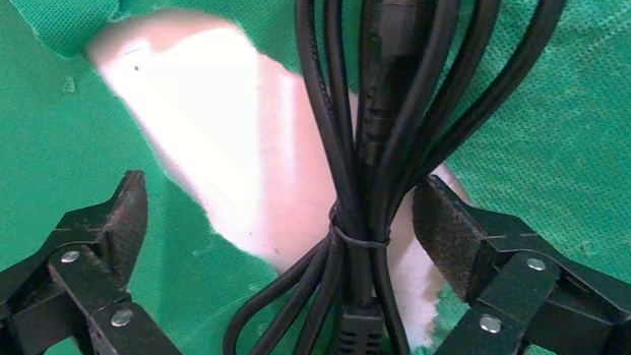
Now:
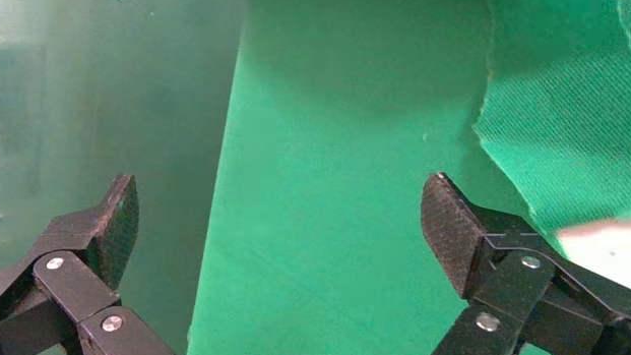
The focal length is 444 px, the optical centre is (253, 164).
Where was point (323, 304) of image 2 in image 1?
out of view
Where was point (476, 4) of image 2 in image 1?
out of view
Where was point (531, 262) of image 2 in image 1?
on the gripper
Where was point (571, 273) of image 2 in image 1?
on the gripper
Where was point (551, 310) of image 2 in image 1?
on the gripper
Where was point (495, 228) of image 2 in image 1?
on the gripper
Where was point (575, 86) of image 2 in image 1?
out of view
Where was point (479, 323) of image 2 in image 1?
on the gripper
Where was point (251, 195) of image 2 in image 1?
out of view
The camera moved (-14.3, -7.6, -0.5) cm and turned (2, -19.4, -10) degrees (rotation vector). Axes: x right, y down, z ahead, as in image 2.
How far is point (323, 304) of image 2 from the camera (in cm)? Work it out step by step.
In image 1: out of view, so can't triangulate
Depth by eye ~ 32.1 cm
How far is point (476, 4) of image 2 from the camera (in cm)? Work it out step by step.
In image 1: out of view, so can't triangulate
Depth by eye ~ 21.8 cm
